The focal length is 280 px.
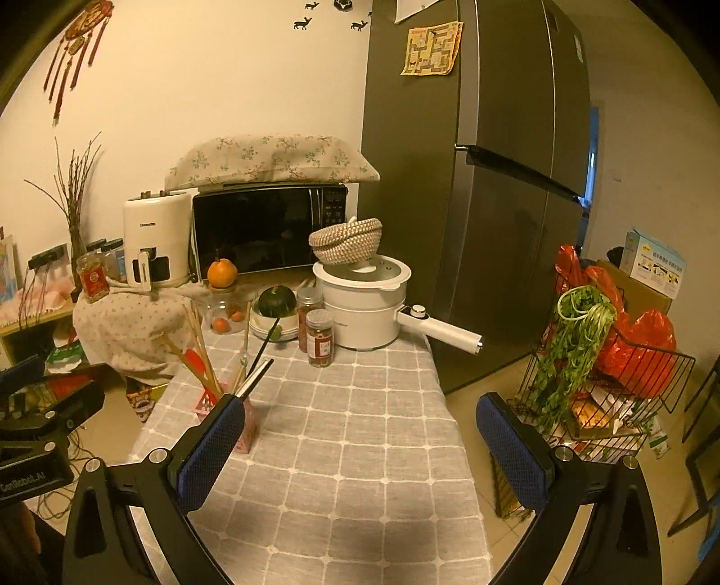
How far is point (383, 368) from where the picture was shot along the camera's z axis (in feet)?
1.995

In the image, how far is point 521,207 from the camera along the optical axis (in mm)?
678

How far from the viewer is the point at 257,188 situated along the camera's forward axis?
2.108 ft

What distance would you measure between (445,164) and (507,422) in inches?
27.88

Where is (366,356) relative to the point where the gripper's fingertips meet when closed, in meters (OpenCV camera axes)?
(0.011, 0.056, 0.516)

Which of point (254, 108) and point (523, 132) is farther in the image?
point (254, 108)

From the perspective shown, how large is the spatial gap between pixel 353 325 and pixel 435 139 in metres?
0.547

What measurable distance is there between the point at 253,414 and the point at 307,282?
510 mm

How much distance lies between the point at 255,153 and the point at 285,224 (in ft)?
0.728

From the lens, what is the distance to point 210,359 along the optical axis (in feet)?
1.902

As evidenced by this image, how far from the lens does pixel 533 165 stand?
62.2 cm

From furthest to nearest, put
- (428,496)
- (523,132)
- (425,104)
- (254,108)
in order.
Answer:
1. (254,108)
2. (425,104)
3. (523,132)
4. (428,496)

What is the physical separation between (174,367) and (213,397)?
0.504m

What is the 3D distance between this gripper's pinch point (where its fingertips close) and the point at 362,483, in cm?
31.5

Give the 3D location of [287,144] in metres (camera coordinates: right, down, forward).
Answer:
(-0.194, -0.448, 0.602)

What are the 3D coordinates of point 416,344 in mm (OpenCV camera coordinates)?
(138, 70, 696)

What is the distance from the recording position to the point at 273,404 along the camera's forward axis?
49.3 centimetres

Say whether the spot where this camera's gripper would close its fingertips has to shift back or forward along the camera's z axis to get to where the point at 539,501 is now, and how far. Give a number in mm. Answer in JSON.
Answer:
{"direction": "back", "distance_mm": 74}

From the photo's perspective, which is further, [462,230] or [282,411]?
[462,230]

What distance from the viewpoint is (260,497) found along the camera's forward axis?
0.319 m

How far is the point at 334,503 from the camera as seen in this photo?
32.8 centimetres

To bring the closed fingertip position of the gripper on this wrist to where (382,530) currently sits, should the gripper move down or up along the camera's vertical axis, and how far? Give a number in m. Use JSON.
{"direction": "down", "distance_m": 0.251}

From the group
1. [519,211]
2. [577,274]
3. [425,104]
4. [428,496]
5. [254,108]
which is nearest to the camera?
[428,496]

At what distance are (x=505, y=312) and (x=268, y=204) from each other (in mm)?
828

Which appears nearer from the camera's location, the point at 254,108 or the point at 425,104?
the point at 425,104

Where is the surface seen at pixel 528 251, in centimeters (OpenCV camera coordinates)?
(55.8, -21.8, 78.7)

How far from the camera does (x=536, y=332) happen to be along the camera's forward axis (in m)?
1.102
